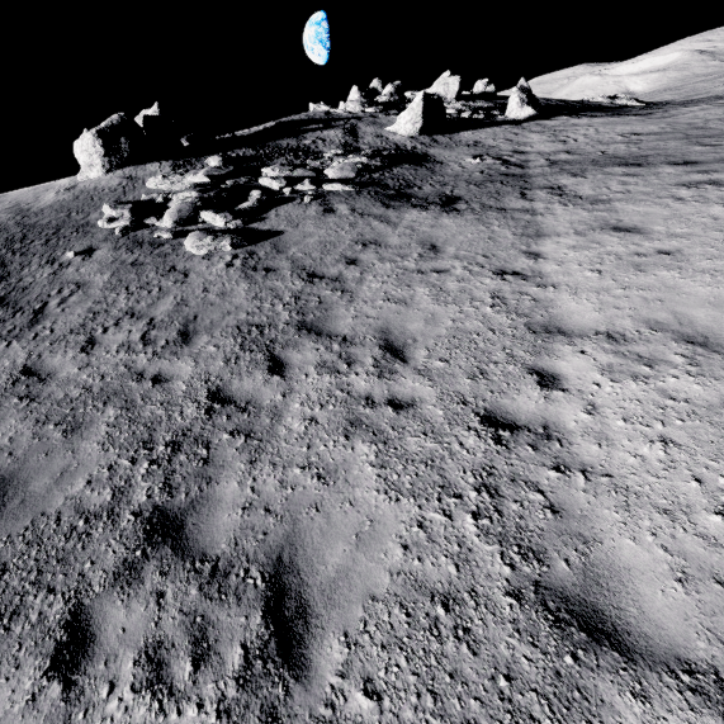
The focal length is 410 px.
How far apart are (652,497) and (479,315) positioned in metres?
3.88

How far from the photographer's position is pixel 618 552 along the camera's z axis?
137 inches

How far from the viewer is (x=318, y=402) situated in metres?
5.95

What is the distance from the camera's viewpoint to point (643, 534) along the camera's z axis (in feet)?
11.6

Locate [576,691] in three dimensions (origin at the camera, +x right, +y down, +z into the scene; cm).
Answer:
(150, 230, 282)

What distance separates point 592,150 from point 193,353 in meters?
16.0

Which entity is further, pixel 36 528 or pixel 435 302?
pixel 435 302

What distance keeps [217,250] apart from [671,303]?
1034cm

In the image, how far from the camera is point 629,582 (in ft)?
10.8

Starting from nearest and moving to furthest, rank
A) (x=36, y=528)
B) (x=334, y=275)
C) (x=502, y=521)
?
(x=502, y=521)
(x=36, y=528)
(x=334, y=275)

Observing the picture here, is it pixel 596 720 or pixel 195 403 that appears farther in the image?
pixel 195 403

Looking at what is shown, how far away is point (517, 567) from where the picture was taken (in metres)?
3.56

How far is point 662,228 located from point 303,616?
9.23 meters

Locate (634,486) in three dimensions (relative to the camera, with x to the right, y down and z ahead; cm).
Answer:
(266, 121, 392)

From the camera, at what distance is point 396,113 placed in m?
27.0

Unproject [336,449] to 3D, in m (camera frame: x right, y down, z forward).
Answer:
(-0.31, 1.10, 5.13)

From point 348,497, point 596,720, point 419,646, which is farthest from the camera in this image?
point 348,497

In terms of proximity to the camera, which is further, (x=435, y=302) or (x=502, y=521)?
(x=435, y=302)

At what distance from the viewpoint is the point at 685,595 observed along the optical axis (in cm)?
311

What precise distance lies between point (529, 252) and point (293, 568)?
25.2 ft

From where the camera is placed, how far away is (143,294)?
31.8ft

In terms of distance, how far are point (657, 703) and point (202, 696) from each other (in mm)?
3289

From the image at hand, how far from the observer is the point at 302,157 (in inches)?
752
